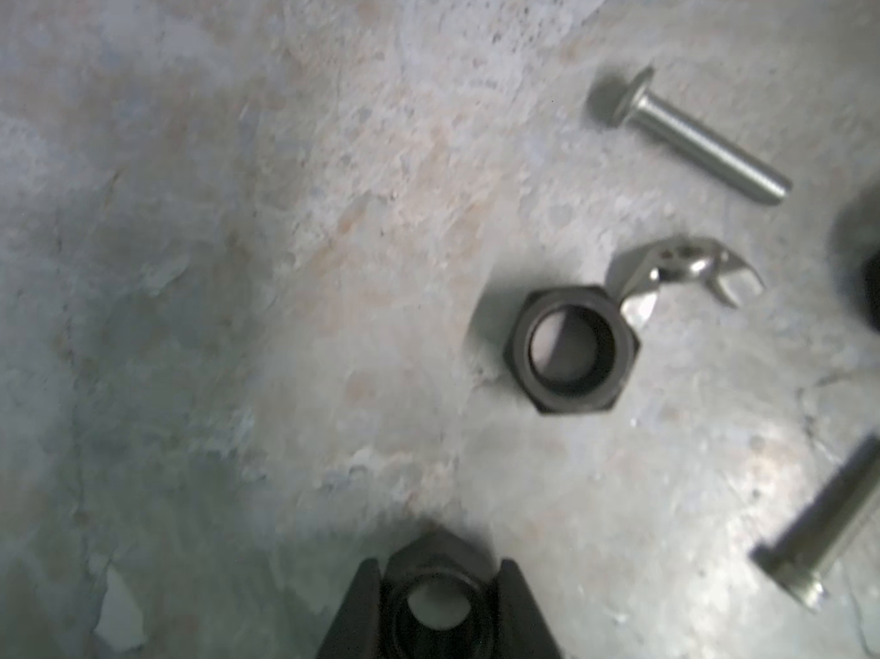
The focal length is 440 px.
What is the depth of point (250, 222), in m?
0.107
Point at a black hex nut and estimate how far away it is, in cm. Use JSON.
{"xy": [428, 552], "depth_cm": 8.6}
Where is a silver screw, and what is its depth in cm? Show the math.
Location: (827, 516)
Endpoints: (778, 585), (878, 434)
Size in pixels = sqrt((878 - 778)^2 + (585 - 434)^2) = 181 px
True size: about 3.5 cm
Distance = focal length * true size / size in pixels = 440 * 3.5 / 181 = 8.5 cm
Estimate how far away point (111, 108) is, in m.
0.112
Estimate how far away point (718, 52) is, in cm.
8.9
